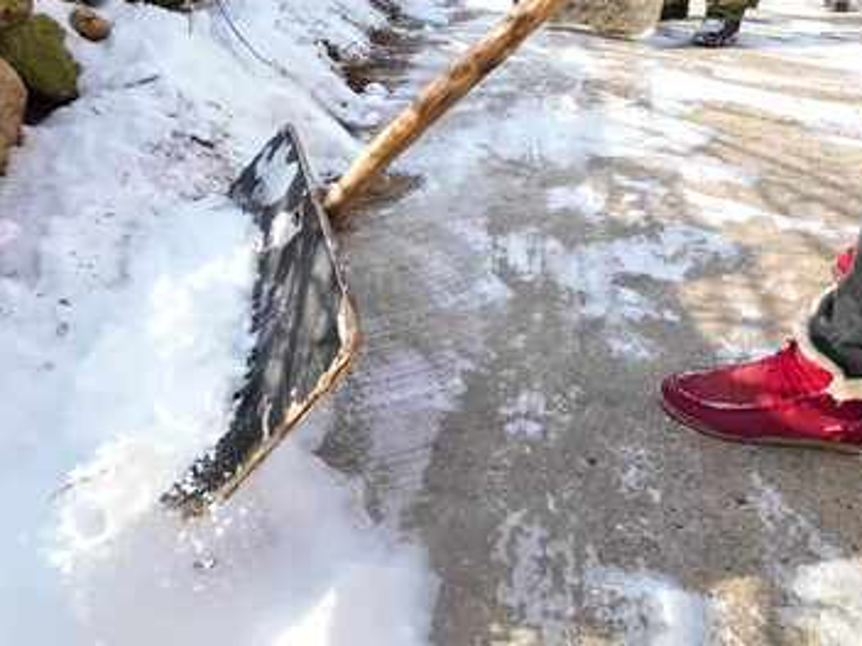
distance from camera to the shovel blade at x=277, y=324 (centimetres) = 131
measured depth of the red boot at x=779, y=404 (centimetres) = 132
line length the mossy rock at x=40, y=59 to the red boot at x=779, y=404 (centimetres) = 123
